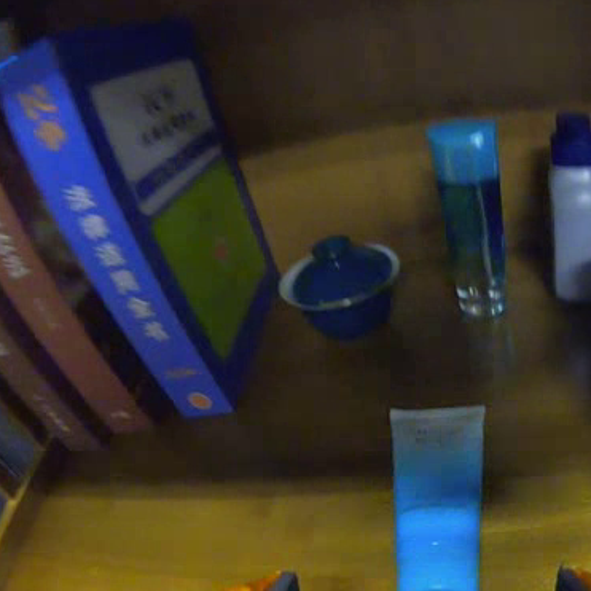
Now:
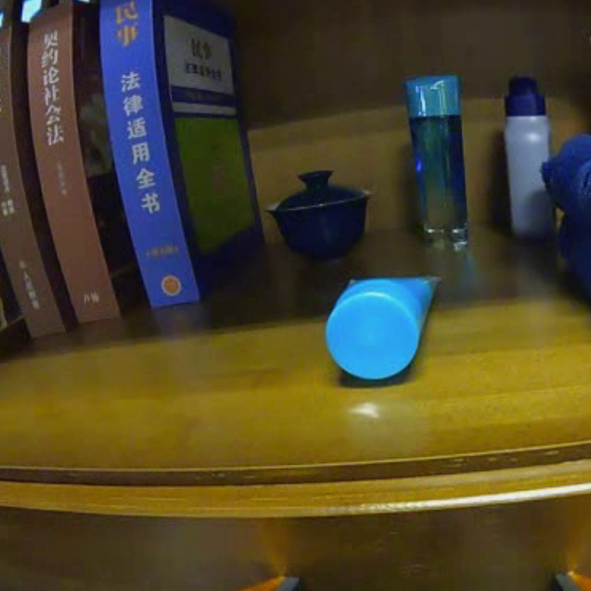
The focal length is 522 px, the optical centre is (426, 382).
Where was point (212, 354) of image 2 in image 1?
[278, 548]
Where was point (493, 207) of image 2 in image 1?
[531, 237]
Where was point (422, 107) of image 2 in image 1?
[449, 170]
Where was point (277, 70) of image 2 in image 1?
[261, 86]
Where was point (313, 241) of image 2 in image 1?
[338, 319]
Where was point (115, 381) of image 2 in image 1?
[195, 579]
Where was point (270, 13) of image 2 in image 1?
[236, 16]
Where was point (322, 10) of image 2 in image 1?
[304, 7]
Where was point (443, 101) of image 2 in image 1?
[475, 163]
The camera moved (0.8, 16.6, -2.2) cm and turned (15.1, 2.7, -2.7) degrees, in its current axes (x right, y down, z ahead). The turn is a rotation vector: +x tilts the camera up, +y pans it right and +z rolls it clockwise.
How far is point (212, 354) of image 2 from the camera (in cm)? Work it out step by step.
In image 1: (278, 548)
Lens distortion: too large to triangulate
Estimated depth ≈ 22.8 cm
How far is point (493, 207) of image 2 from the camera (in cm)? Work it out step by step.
In image 1: (531, 237)
Lens distortion: too large to triangulate
Estimated depth ≈ 46.3 cm
